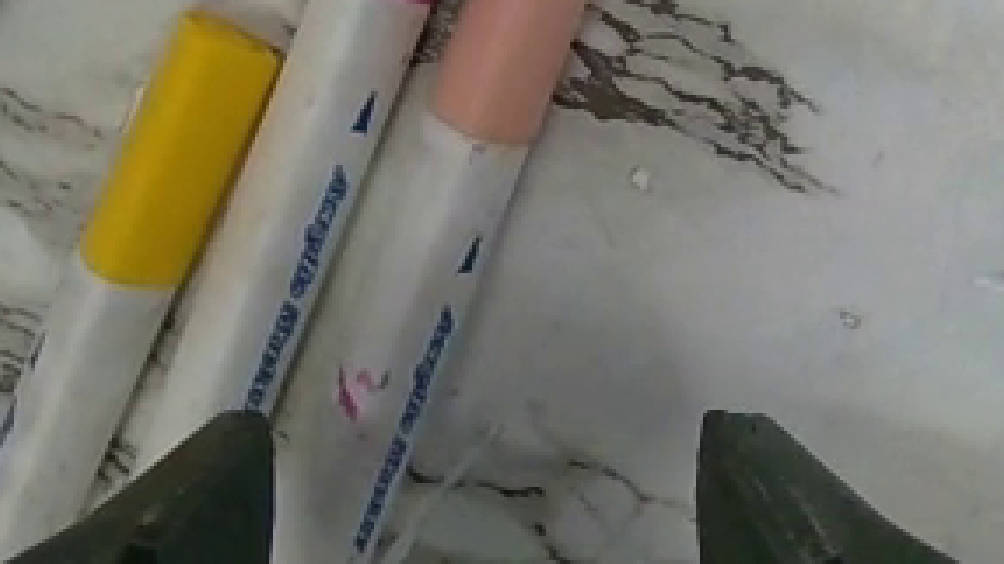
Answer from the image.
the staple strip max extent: Not in frame
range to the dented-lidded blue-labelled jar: Dented-lidded blue-labelled jar not found
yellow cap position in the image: 183,148
